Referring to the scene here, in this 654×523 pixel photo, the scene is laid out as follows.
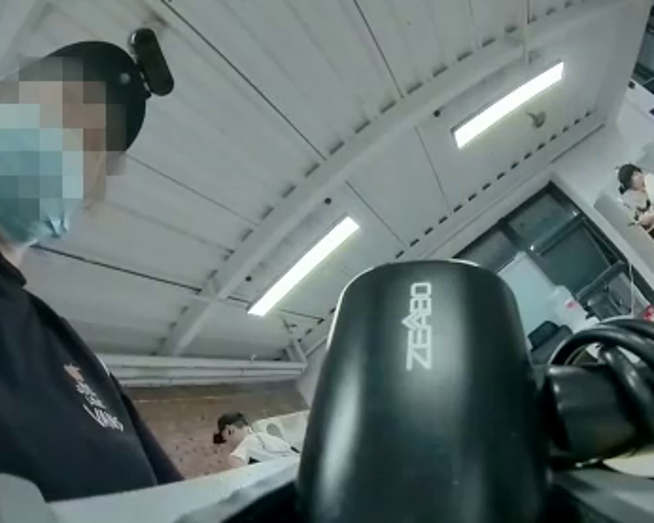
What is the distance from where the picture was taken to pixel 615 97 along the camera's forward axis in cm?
243.0

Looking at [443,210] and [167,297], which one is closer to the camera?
[167,297]

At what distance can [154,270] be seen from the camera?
236.1 centimetres

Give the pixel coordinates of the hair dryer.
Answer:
[414,472]

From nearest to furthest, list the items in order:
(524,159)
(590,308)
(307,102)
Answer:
(307,102) < (590,308) < (524,159)

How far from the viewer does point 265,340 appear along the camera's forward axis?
3.84m

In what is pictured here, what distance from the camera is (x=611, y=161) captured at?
2638 millimetres

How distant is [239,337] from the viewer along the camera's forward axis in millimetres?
3498

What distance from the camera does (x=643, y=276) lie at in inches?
83.32

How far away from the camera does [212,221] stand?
2.32m

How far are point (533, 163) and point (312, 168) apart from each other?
2.98 metres

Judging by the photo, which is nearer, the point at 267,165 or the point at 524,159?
the point at 267,165

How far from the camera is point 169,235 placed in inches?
87.37

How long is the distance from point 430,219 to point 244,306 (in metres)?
2.39

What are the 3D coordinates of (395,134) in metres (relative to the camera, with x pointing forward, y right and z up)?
(2.115, 0.474, 0.973)

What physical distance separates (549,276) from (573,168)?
157.9cm

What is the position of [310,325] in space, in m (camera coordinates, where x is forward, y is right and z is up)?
(4.102, -0.248, -0.900)

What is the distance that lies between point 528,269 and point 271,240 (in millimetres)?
3118
